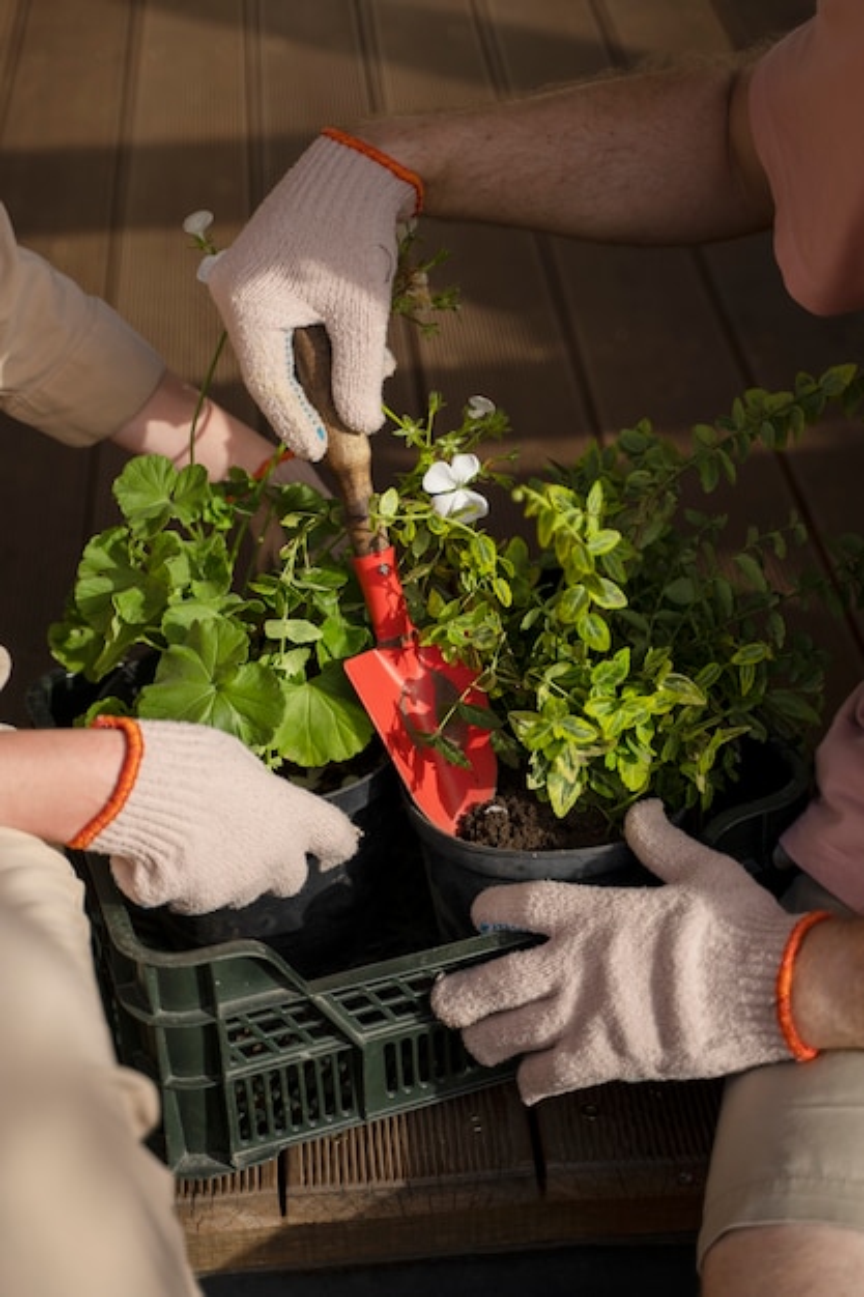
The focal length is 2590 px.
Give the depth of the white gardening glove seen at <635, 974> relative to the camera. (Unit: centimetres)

133.7 centimetres

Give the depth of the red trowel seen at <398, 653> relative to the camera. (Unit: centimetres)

143.0 centimetres

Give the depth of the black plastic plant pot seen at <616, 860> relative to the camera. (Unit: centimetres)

138.9 centimetres

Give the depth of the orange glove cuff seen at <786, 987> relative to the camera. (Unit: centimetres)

131.3 centimetres

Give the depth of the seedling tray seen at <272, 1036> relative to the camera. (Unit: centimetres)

137.3 centimetres

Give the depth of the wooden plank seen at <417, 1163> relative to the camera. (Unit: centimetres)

144.0 centimetres

